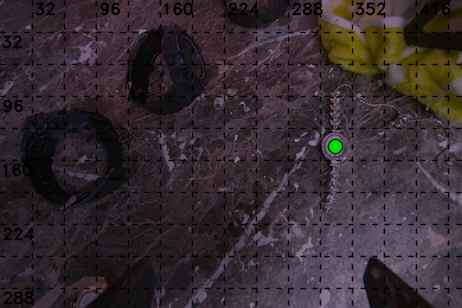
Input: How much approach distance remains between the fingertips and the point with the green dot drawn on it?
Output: 11.6cm
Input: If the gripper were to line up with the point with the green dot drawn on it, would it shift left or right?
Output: right
